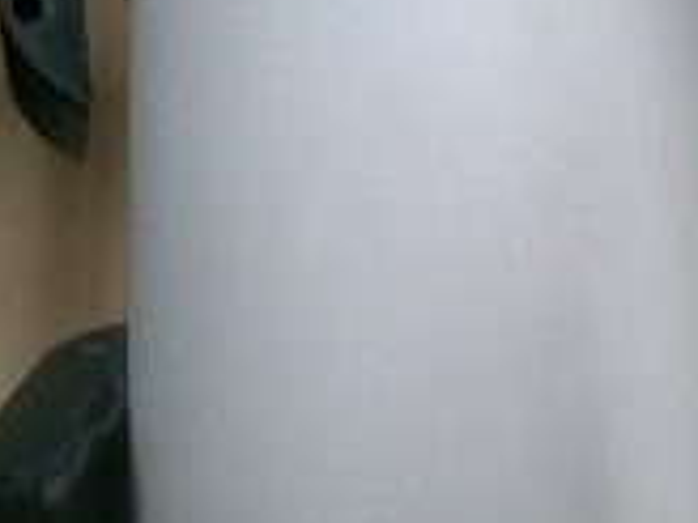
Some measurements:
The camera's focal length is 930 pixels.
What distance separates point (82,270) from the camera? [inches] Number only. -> 10.7
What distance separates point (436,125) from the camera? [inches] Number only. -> 3.0
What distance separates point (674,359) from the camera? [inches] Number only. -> 2.9
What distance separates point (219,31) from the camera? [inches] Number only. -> 3.3
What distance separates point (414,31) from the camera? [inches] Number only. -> 3.1
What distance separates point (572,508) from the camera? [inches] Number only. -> 2.6
